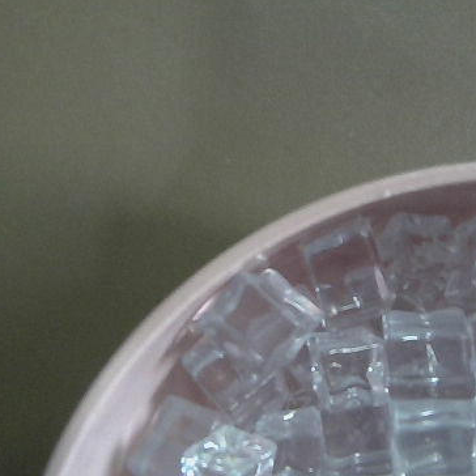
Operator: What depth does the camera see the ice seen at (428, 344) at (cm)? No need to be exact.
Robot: about 17 centimetres
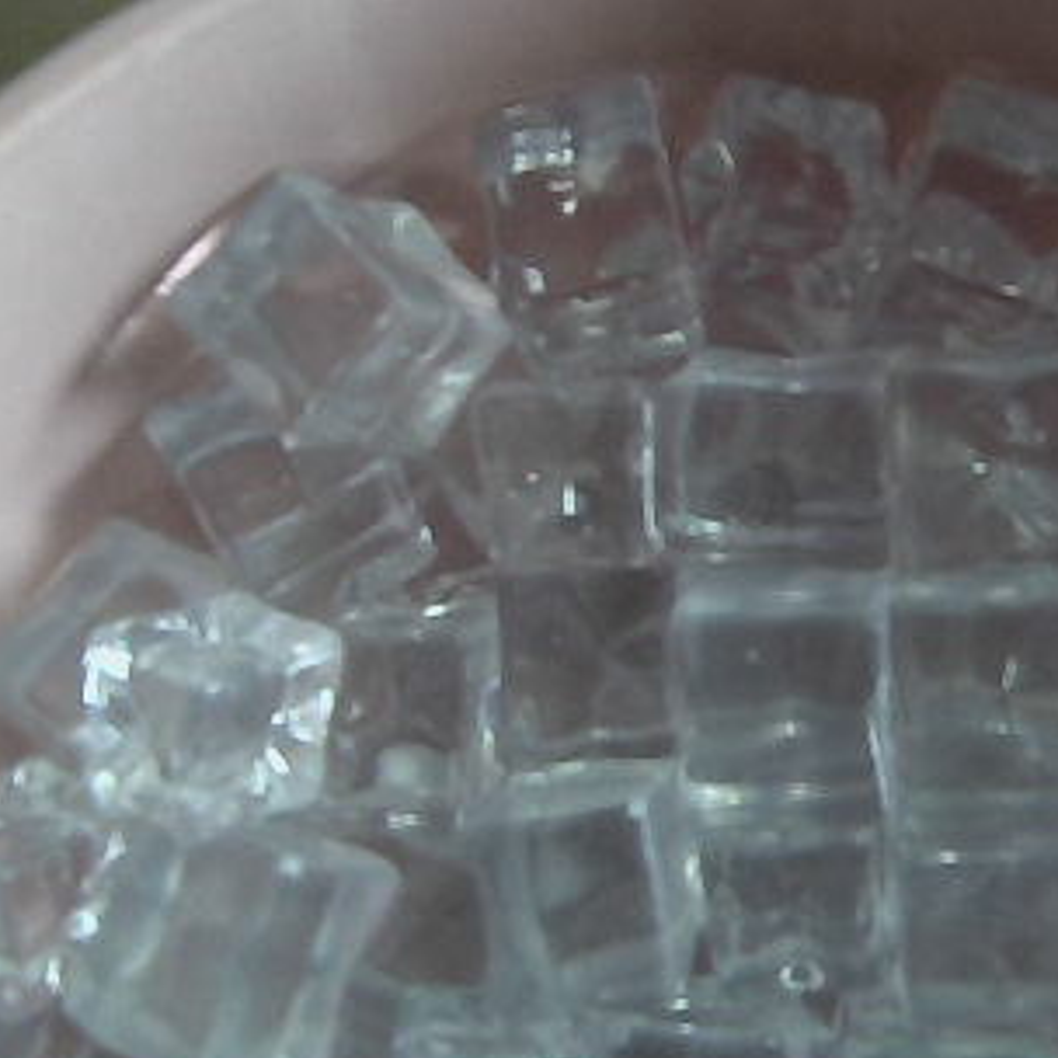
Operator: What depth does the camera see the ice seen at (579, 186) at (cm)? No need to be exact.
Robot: about 17 centimetres
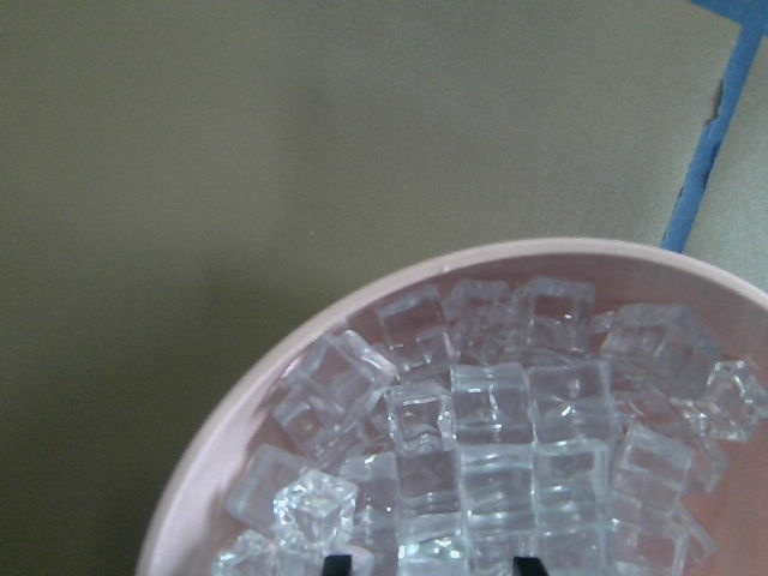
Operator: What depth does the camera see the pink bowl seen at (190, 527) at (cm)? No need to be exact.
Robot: about 15 centimetres
